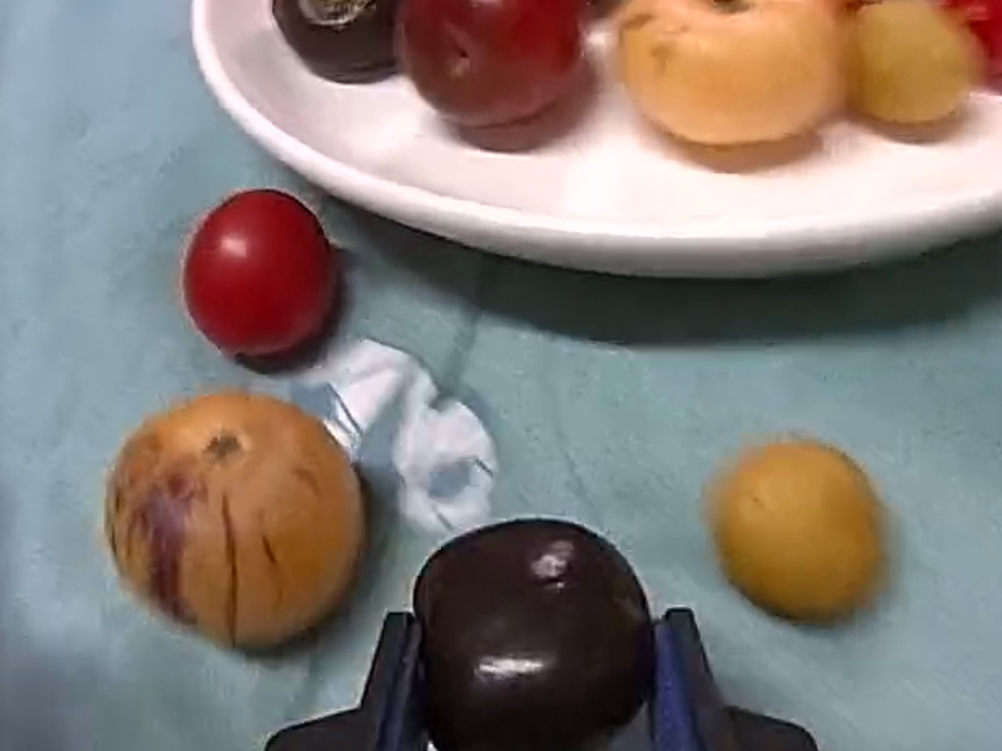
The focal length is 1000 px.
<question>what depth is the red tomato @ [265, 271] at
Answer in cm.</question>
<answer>About 18.3 centimeters from the camera.</answer>
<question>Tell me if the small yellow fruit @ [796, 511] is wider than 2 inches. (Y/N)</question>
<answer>N</answer>
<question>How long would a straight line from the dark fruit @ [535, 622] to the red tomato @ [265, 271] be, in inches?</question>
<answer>I get 4.0 inches.</answer>
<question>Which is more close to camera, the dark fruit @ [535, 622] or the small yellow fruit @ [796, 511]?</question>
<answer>The dark fruit sits closer.</answer>
